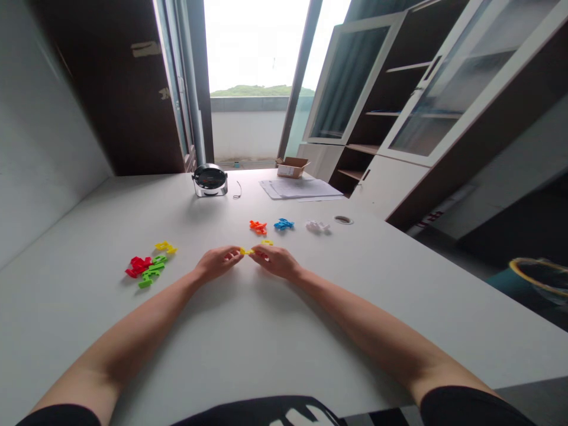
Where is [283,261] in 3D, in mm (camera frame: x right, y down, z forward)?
(-5, 149, 451)

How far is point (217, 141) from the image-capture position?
2.974 m

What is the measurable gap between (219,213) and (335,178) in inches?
69.70

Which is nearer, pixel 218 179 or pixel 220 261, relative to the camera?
pixel 220 261

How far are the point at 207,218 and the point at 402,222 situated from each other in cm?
174.1

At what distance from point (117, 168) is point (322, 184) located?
1172 mm

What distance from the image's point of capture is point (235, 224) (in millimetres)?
647

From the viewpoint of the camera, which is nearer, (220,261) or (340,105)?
(220,261)

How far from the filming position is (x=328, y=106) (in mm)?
1883

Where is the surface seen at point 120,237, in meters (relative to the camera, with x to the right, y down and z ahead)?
(-0.578, 0.122, 0.529)

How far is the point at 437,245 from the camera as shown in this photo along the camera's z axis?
7.183 feet

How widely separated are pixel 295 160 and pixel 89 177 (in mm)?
1085

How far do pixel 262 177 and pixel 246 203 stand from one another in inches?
13.70

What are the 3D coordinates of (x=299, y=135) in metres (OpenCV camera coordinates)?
(0.150, -1.131, 2.163)

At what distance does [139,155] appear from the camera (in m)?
0.848

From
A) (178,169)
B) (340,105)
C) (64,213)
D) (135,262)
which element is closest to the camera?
(135,262)

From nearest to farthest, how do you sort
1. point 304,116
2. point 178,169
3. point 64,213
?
1. point 64,213
2. point 178,169
3. point 304,116

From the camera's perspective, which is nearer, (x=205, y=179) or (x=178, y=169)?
(x=205, y=179)

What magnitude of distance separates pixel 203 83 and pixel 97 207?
1681 millimetres

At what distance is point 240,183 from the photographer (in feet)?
3.136

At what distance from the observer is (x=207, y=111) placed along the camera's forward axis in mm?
1623

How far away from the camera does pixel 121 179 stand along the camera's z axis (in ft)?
2.721

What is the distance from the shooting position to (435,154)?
59.51 inches
